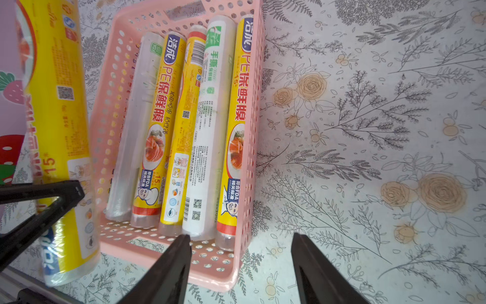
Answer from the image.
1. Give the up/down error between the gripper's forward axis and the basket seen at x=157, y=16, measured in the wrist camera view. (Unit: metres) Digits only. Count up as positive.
+0.146
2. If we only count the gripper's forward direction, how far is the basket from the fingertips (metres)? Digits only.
0.277
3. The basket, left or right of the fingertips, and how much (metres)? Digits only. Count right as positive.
-0.138
